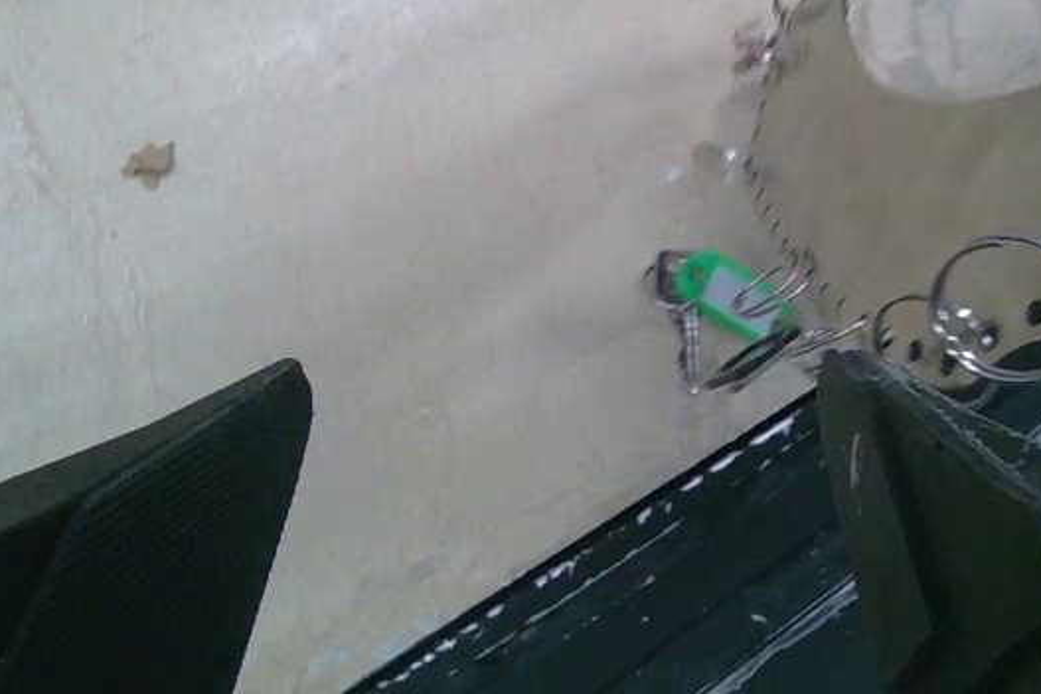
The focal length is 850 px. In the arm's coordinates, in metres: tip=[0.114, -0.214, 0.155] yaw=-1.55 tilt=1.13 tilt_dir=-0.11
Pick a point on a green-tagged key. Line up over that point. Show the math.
Green-tagged key: at (716, 277)
Going straight down, the gripper lands at: (474, 411)
Offset right in the picture ≈ 0.086 m
Offset up in the picture ≈ 0.050 m
Picture right, in the arm's axes = (cos(yaw), sin(yaw)) = (cos(-1.55), sin(-1.55)) = (0.021, -1.000)
Picture up, in the arm's axes = (-sin(yaw), cos(yaw)) = (1.000, 0.021)
Move = offset right · picture right + offset up · picture up = 0.086 · (0.021, -1.000) + 0.050 · (1.000, 0.021) = (0.052, -0.085) m
Goal = tip + move = (0.114, -0.214) + (0.052, -0.085) = (0.166, -0.299) m
Length of the move = √(0.052² + (-0.085)²) = 0.100 m
Lined up before moving (within 0.02 m)? 0.100 ≥ 0.02, so no
